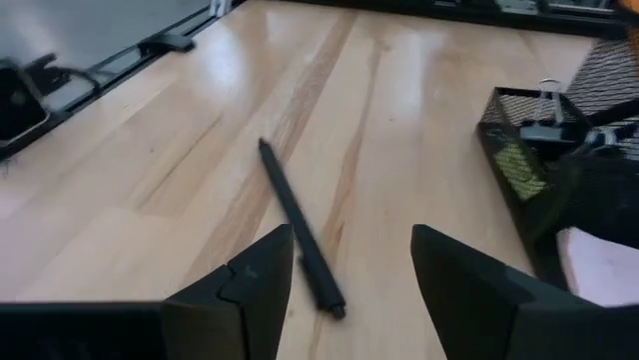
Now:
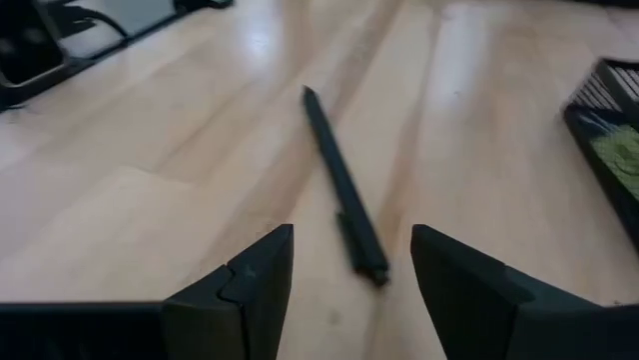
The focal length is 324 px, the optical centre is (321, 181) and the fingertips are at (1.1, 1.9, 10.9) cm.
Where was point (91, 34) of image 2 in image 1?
[67, 88]
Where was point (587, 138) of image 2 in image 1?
[492, 152]
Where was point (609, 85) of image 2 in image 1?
[500, 108]
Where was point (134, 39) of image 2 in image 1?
[105, 88]
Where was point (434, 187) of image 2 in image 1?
[370, 208]
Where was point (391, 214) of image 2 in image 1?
[334, 236]
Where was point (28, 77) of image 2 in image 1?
[14, 135]
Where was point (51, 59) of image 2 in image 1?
[34, 116]
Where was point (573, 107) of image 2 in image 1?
[483, 125]
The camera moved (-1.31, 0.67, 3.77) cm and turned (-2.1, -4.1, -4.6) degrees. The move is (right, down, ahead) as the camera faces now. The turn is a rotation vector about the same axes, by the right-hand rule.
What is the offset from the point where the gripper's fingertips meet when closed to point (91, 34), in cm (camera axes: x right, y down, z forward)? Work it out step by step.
Same point in image 1: (67, 88)
Lens distortion: small
With the camera's turn undone = (67, 88) rotated by (2.1, 4.1, 4.6) degrees = (108, 62)
Parallax in y = 62 - 34 = 28 px
Pixels from centre = 62 - 181 = -119 px
Depth = (focal length * move down - pixels from centre * move ahead) / parallax = (324 * 0.67 - (-119) * 3.77) / 28 = (217.08 - (-448.63)) / 28 = 665.71 / 28 = 23.8 cm
Right of the camera: about -17.2 cm
Down from the camera: about -11.0 cm
Offset = (right, down, depth) - fingertips = (-17.2, -11.0, 23.8) - (1.1, 1.9, 10.9) = (-18.3, -12.9, 12.9) cm
If I closed now, would that point be between the fingertips? no
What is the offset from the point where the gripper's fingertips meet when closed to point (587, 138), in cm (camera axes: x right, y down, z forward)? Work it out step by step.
Same point in image 1: (492, 152)
Lens distortion: small
With the camera's turn undone = (492, 152) rotated by (2.1, 4.1, 4.6) degrees = (526, 154)
Parallax in x = 526 - 587 = -61 px
Pixels from centre = 526 - 321 = 205 px
Depth = (focal length * move right - pixels from centre * move ahead) / parallax = (324 * (-1.31) - 205 * 3.77) / (-61) = (-424.44 - 772.85) / (-61) = -1197.29 / (-61) = 19.6 cm
Right of the camera: about 16.4 cm
Down from the camera: about -2.7 cm
Offset = (right, down, depth) - fingertips = (16.4, -2.7, 19.6) - (1.1, 1.9, 10.9) = (15.3, -4.6, 8.7) cm
If I closed now, would that point be between the fingertips? no
